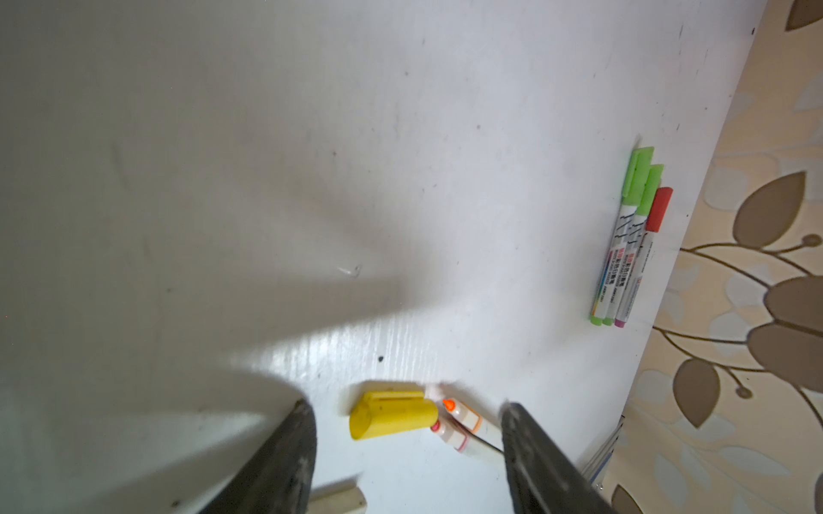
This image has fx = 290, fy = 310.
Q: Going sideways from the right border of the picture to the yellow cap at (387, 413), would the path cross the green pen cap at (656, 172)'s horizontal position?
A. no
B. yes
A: B
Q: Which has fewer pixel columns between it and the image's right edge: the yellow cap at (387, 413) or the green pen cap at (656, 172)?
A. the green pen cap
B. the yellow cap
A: A
